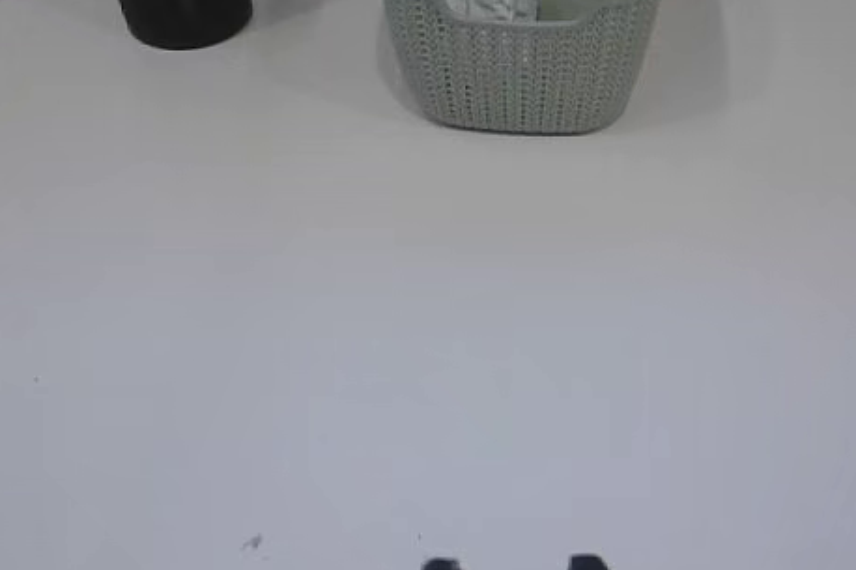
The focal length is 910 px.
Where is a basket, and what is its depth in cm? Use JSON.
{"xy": [556, 73], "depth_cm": 48.4}
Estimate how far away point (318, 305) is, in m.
0.45
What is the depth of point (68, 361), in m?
0.42
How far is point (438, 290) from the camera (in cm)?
45.2
